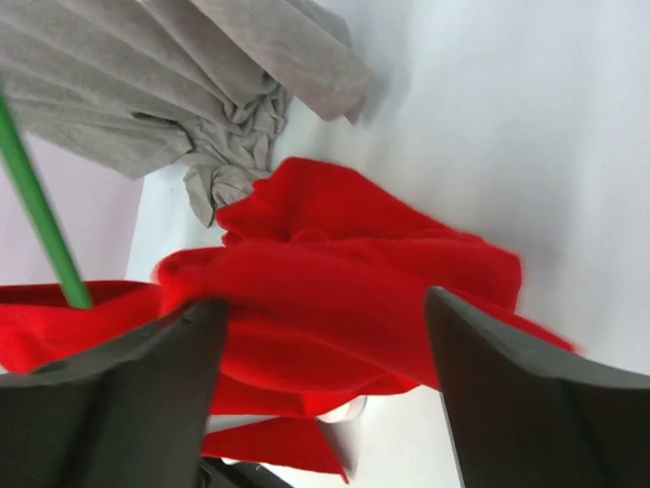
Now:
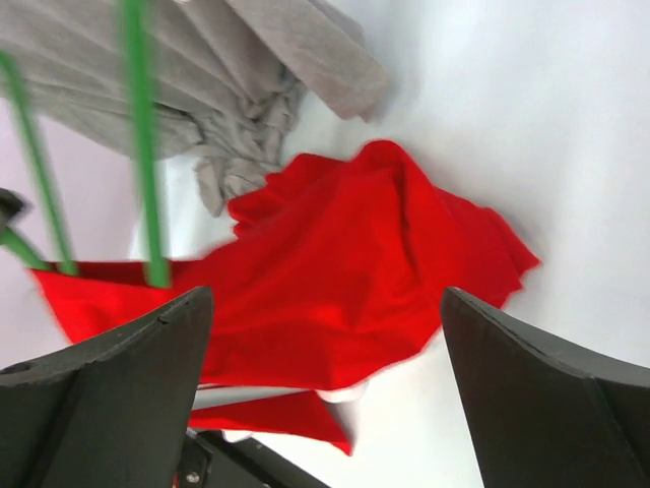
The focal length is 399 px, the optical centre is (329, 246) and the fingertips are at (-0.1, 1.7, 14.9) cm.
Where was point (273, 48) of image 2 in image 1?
[242, 46]
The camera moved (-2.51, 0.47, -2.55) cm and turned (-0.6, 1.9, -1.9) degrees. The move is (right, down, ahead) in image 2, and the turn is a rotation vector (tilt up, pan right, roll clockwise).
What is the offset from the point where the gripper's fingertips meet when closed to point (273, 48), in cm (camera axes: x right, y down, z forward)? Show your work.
Match in image 1: (242, 46)
Lens distortion: small
Without the rotation = (242, 46) rotated by (0.6, -1.9, 1.9) degrees = (234, 36)
Shift in x = 234 - 273 = -39 px
Pixels from centre = 234 - 329 = -95 px
Depth = (focal length · move right - pixels from centre · move ahead) / shift = (399 · (-2.51) - (-95) · (-2.55)) / (-39) = (-1001.49 - 242.25) / (-39) = -1243.74 / (-39) = 31.9 cm
Right of the camera ≈ -4.5 cm
Down from the camera ≈ -16.1 cm
From the fingertips = (right, down, depth) - fingertips = (-4.5, -16.1, 31.9) - (-0.1, 1.7, 14.9) = (-4.4, -17.8, 17.0) cm
Would the fingertips close on that exact spot? no
